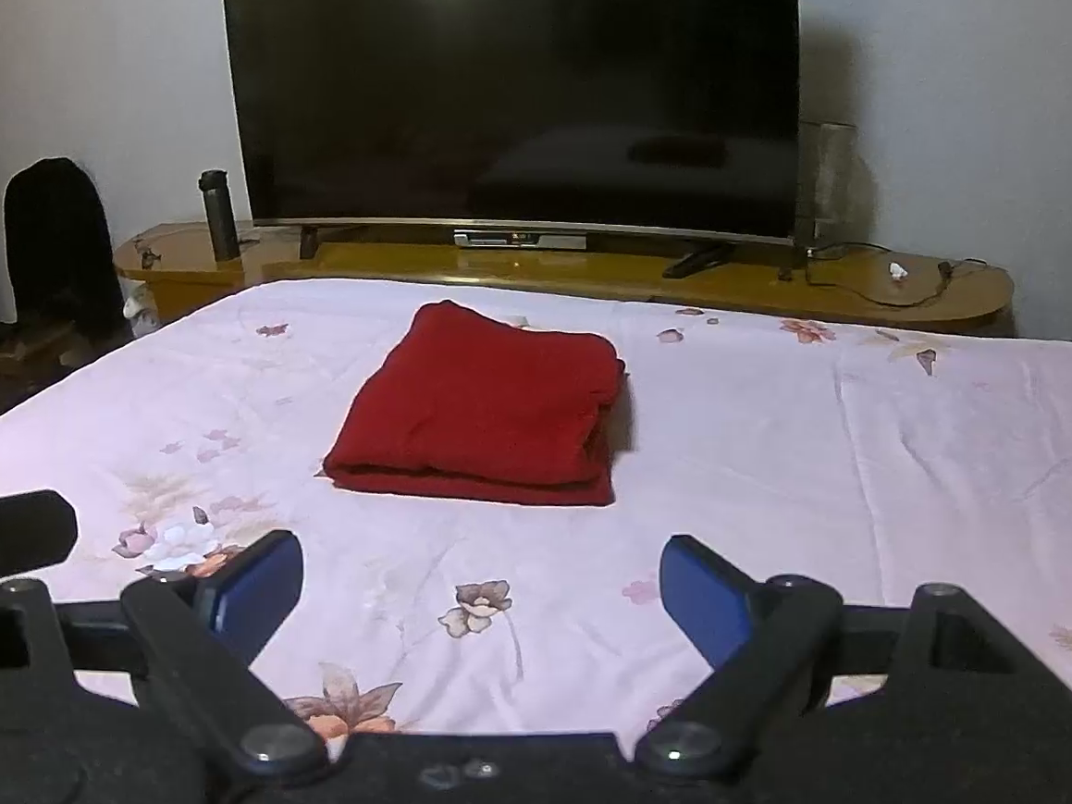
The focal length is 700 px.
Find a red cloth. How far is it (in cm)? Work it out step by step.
Position in the image: (478, 407)
Opposite edges: (359, 392), (608, 412)
Size in the image = √((608 - 359)² + (412 - 392)²) = 250 px
Real size ≈ 21.3 cm
Distance = focal length × real size / size in the image = 700 × 21.3 / 250 = 59.6 cm
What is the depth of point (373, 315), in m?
0.874
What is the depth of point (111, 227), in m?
2.126
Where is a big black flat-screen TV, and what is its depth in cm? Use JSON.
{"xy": [549, 52], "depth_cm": 117.4}
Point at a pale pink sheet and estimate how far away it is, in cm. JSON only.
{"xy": [1068, 482], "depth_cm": 45.2}
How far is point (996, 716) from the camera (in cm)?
5.1
